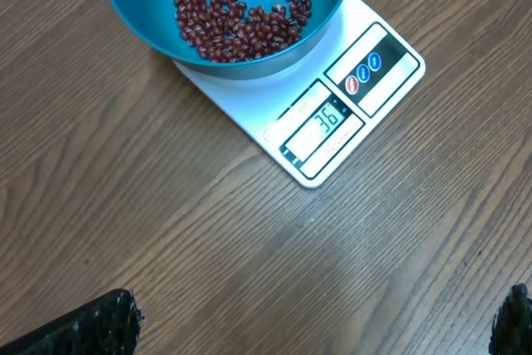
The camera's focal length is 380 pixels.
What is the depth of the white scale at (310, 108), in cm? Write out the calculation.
Actual size ≈ 15.0 cm
Opposite edges: (244, 129), (363, 4)
Size in the image = sqrt((363 - 244)^2 + (129 - 4)^2) = 173 px
Depth = focal length * actual size / size in the image = 380 * 15.0 / 173 = 32.9 cm
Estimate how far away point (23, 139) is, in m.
0.32
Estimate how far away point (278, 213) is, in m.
0.32
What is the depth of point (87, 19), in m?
0.34
